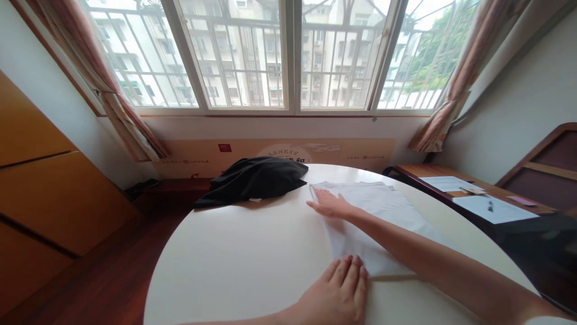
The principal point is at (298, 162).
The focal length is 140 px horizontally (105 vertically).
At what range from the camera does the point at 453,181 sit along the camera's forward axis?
1067 mm

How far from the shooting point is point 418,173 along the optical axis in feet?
3.985

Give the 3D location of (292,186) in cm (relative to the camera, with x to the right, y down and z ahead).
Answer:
(-2.3, 11.5, 53.0)

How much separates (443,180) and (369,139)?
0.742 metres

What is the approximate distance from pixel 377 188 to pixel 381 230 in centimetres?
29.0

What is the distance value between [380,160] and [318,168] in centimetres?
123.9

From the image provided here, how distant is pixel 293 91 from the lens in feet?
3.854

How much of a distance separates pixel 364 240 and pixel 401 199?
252 millimetres

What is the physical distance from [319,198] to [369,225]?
0.162 m

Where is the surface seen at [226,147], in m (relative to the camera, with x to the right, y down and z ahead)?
(-0.682, -0.193, 1.352)

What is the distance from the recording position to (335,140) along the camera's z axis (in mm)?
1475

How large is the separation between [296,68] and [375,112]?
2.729ft

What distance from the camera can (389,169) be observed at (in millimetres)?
1419

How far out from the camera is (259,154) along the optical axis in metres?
1.420

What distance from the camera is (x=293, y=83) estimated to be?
1.143 m

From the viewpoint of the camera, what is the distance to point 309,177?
64.8 centimetres

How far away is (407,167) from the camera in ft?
4.420

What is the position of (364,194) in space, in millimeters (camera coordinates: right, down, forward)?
(222, 141, 486)
